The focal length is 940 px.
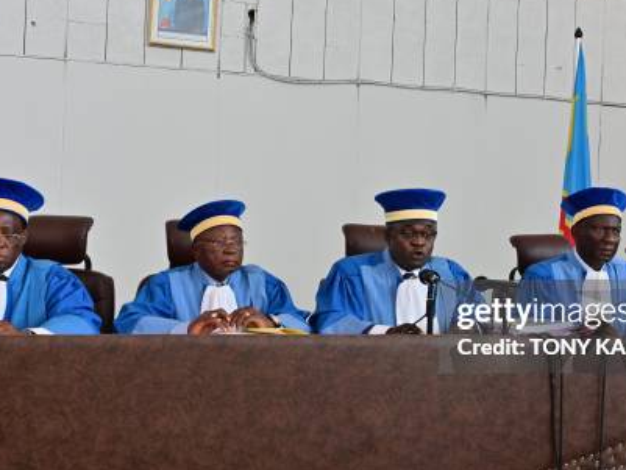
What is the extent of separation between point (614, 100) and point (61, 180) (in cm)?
361

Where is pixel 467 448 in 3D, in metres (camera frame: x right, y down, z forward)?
(0.21, 0.30, 1.30)

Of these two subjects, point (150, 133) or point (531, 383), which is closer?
point (531, 383)

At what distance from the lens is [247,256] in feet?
18.6

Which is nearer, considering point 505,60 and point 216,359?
point 216,359

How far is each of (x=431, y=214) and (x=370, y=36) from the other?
2.66 meters

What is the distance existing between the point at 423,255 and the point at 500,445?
2.16 metres

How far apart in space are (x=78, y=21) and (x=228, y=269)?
2.57 metres

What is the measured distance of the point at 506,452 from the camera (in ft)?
4.28

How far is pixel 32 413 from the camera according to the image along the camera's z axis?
1.22 metres

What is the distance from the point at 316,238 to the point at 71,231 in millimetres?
2410

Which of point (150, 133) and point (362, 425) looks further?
point (150, 133)

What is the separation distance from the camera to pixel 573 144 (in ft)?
18.2

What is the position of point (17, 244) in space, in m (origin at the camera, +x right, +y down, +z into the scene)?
(-0.96, 0.03, 3.10)

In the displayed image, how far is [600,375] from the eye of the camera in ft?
4.29

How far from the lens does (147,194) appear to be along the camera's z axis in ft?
18.0

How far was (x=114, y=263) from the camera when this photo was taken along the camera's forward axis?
17.9ft

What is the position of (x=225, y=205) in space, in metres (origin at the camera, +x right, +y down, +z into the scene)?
(-0.31, -0.10, 3.30)

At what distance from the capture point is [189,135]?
18.1 ft

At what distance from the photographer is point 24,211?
10.1ft

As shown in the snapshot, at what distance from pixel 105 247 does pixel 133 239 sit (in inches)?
6.4
